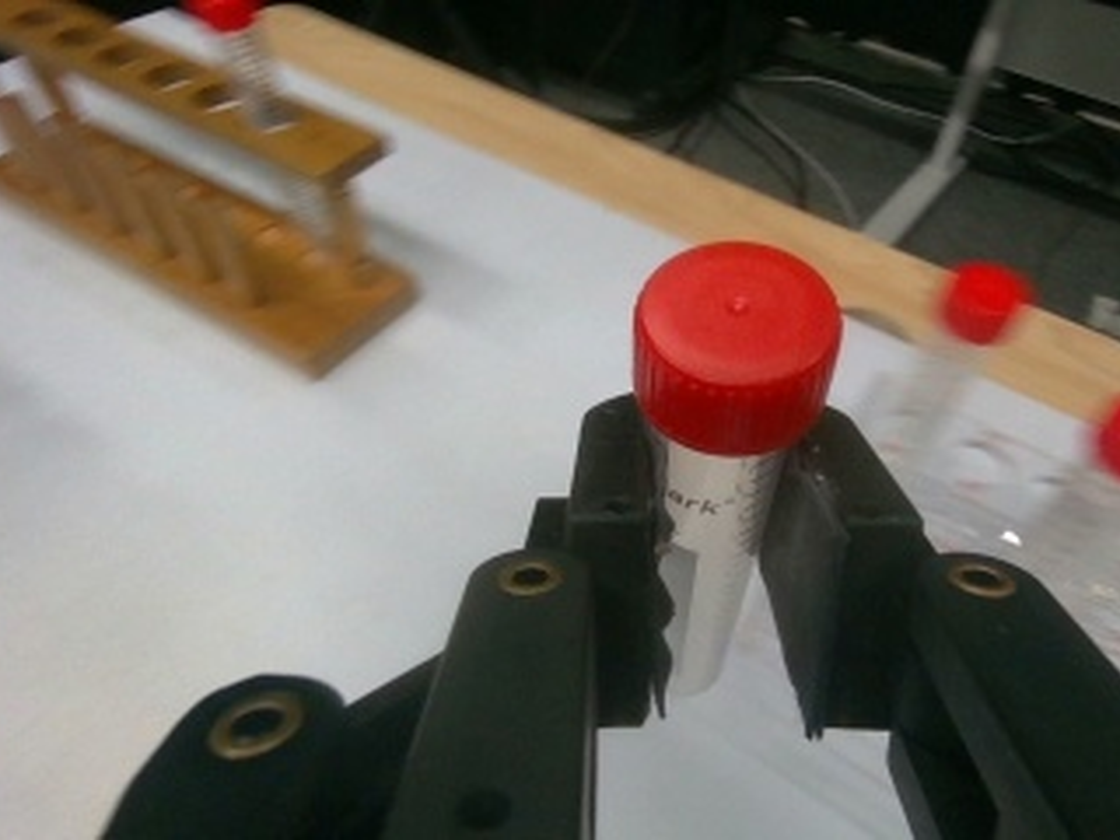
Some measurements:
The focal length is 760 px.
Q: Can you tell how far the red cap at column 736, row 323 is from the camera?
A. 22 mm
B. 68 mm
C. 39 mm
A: B
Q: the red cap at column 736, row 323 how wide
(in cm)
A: 1.8 cm
